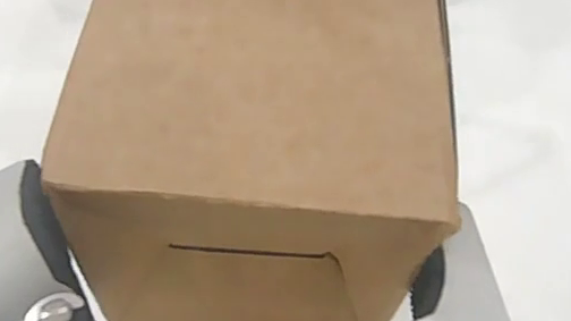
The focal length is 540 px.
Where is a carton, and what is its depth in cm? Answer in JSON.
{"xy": [253, 109], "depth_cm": 10.5}
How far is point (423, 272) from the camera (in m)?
0.108
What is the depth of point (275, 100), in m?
0.106
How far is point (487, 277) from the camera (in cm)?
10.1
